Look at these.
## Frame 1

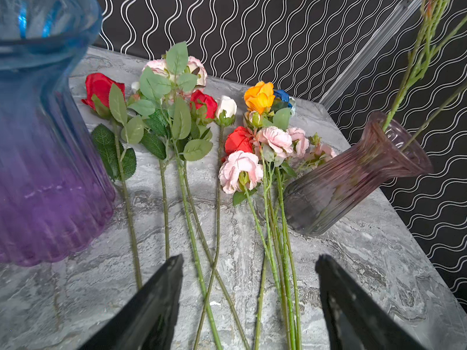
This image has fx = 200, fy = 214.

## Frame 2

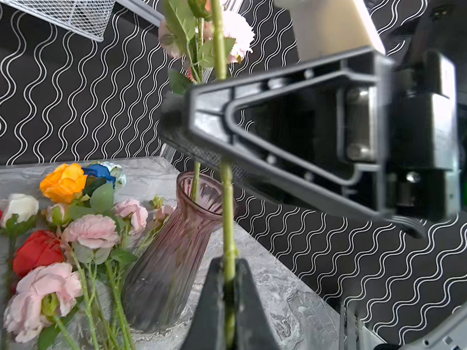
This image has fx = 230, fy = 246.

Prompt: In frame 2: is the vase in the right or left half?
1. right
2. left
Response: 2

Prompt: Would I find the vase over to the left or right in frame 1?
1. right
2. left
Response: 1

